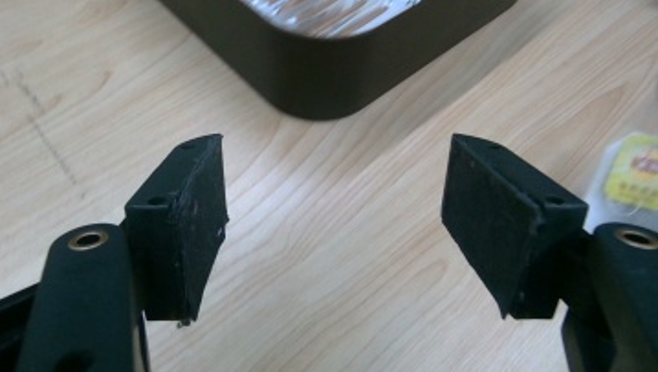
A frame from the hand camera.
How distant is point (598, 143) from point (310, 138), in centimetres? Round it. Somewhere around 18 cm.
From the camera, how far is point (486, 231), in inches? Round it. Point (486, 231) sits about 4 in away.
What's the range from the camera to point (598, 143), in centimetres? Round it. Close to 25 cm.
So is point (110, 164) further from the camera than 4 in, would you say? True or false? True.
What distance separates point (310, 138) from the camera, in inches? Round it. 9 in, roughly.
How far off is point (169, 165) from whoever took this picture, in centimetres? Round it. That's 9 cm.
